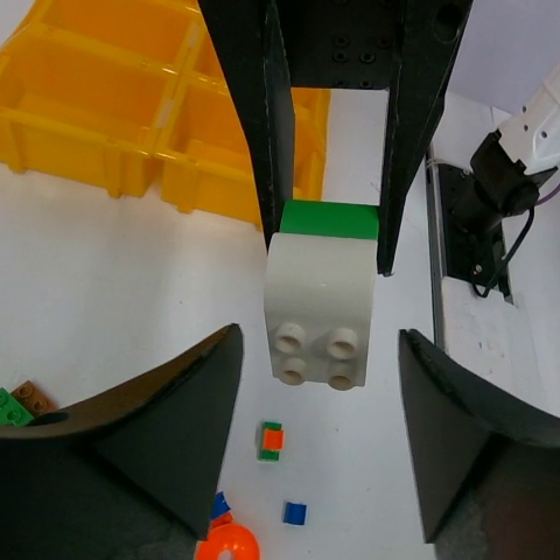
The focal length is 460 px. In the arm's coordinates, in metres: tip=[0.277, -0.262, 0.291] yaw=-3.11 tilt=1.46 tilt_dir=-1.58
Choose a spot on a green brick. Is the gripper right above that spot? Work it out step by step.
Green brick: pixel (306, 216)
Spot straight below the gripper: (318, 337)
Gap right in the image ≈ -0.013 m
Gap up in the image ≈ 0.028 m
Image right, in the arm's axes = (cos(yaw), sin(yaw)) = (cos(-3.11), sin(-3.11)) = (-1.000, -0.032)
Image up, in the arm's axes = (-sin(yaw), cos(yaw)) = (0.032, -1.000)
Move = gap right · image right + gap up · image up = -0.013 · (-1.000, -0.032) + 0.028 · (0.032, -1.000) = (0.014, -0.028) m
Target = tip + move = (0.277, -0.262) + (0.014, -0.028) = (0.291, -0.290) m
Distance to move = √(0.014² + (-0.028)²) = 0.031 m
Lined up (within 0.02 m)? 0.031 ≥ 0.02, so no
